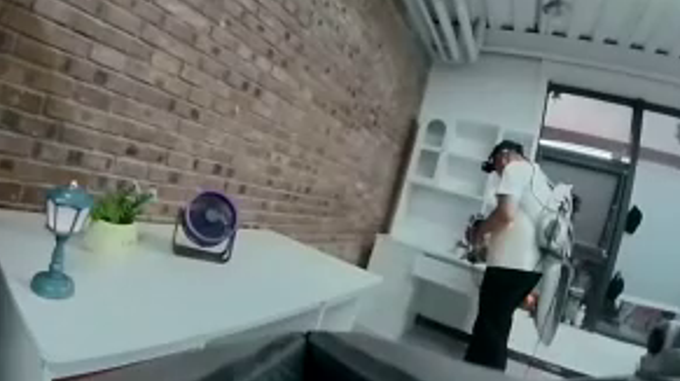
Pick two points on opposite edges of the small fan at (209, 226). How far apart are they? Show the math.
True size ≈ 16.2 cm
Edge pixels: (176, 226), (237, 226)
Size in the image = 237 - 176 = 61 px
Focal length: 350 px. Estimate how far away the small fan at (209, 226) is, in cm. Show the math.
Distance = focal length * true size / size in the image = 350 * 16.2 / 61 = 93.0 cm
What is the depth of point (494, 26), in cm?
288.1
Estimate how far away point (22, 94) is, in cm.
72.4
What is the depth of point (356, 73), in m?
2.037
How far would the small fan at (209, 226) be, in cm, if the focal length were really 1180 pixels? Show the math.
Distance = focal length * true size / size in the image = 1180 * 16.2 / 61 = 313.4 cm
